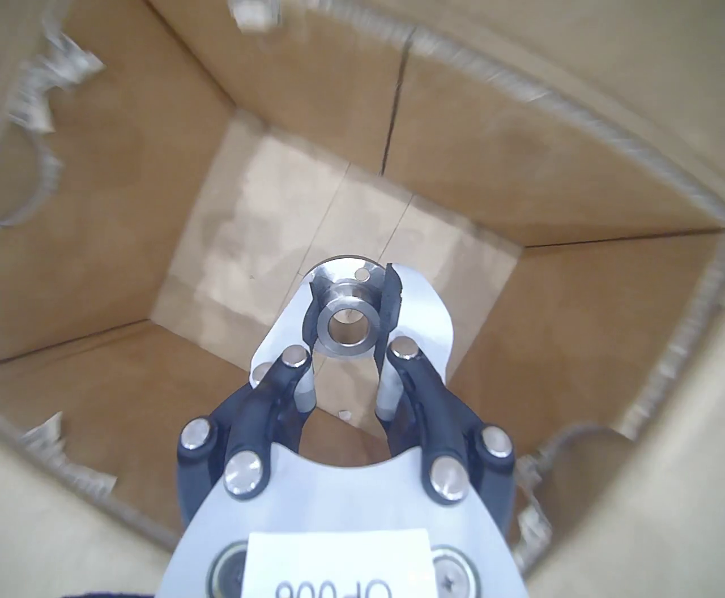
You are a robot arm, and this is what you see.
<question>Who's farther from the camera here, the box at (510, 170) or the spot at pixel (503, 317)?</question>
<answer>spot at pixel (503, 317)</answer>
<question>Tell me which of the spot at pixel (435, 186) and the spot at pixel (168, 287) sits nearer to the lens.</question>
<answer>spot at pixel (435, 186)</answer>
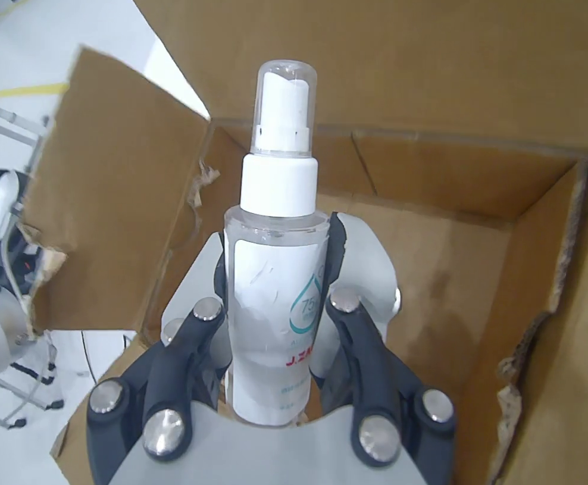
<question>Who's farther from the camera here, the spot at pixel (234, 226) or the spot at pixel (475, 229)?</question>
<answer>spot at pixel (475, 229)</answer>
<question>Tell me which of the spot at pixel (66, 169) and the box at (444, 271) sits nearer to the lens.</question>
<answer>spot at pixel (66, 169)</answer>
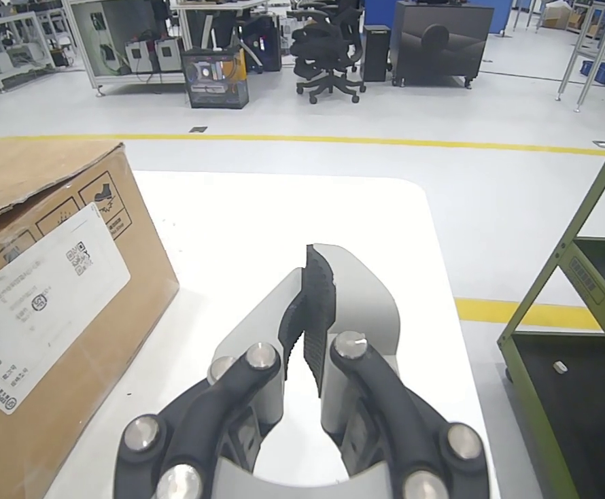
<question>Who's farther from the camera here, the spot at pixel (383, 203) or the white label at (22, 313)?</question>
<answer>spot at pixel (383, 203)</answer>
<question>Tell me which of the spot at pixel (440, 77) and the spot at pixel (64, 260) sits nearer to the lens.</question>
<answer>spot at pixel (64, 260)</answer>
